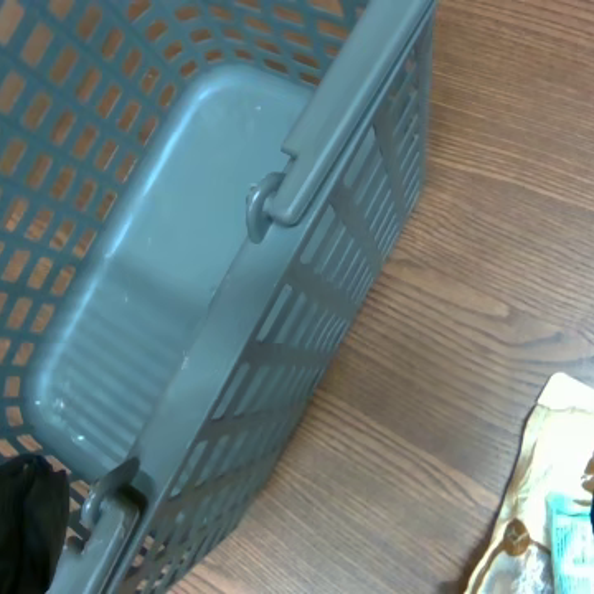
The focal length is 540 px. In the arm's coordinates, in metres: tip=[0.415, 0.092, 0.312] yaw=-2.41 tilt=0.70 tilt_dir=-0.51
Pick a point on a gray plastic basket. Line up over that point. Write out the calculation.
Gray plastic basket: at (103, 180)
Spot straight below the gripper: (425, 428)
Gap right in the image ≈ -0.249 m
Gap up in the image ≈ 0.193 m
Image right, in the arm's axes = (cos(yaw), sin(yaw)) = (cos(-2.41), sin(-2.41)) = (-0.744, -0.668)
Image up, in the arm's axes = (-sin(yaw), cos(yaw)) = (0.668, -0.744)
Move = gap right × image right + gap up × image up = -0.249 × (-0.744, -0.668) + 0.193 × (0.668, -0.744) = (0.314, 0.023) m
Goal = tip + move = (0.415, 0.092) + (0.314, 0.023) = (0.729, 0.115) m
Distance to move = √(0.314² + 0.023²) = 0.315 m
Lined up before moving (within 0.02 m)? 0.315 ≥ 0.02, so no
